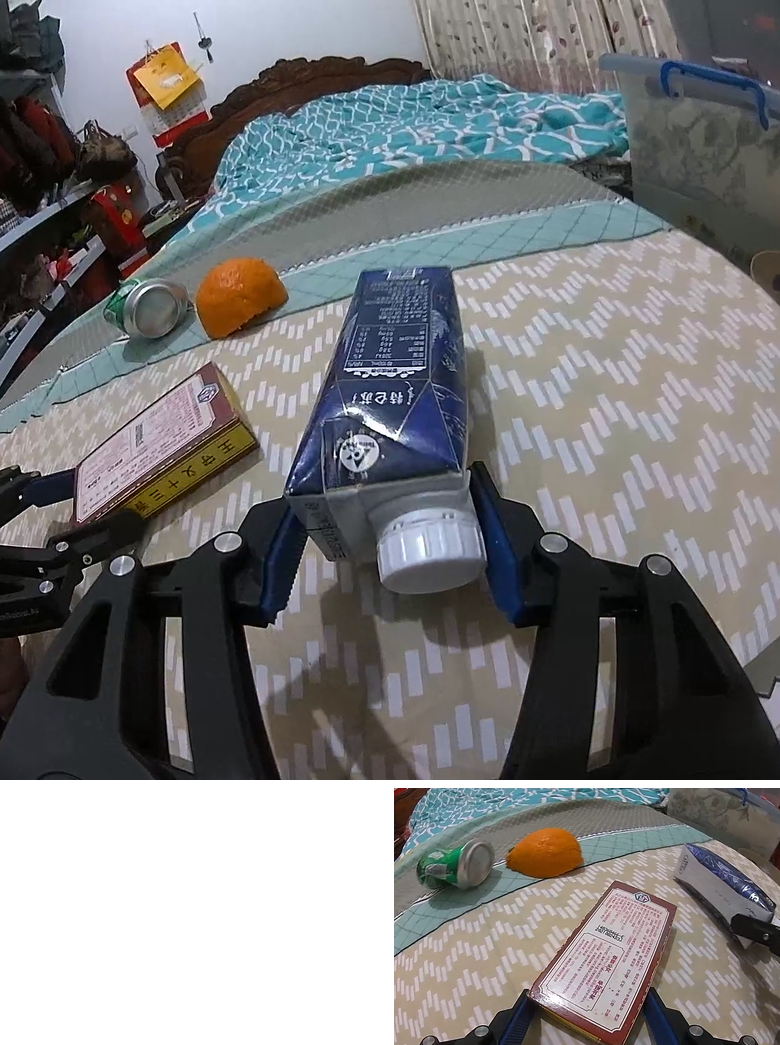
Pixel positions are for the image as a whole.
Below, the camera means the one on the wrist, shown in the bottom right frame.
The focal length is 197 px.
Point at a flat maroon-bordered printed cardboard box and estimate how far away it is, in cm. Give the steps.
Position in the image: (606, 961)
Opposite edges: (567, 939), (650, 982)
Size in the image = √((650 - 567)² + (982 - 939)²) = 93 px
True size ≈ 5.7 cm
Depth = focal length · true size / size in the image = 197 · 5.7 / 93 = 12.1 cm
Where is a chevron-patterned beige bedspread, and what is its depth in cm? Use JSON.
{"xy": [434, 985], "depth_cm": 12.2}
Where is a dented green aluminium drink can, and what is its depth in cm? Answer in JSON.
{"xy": [455, 868], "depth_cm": 15.3}
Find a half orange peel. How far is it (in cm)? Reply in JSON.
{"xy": [545, 853], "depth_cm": 19.2}
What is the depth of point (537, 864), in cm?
19.9
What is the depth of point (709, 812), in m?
0.426
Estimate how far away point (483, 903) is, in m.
0.182
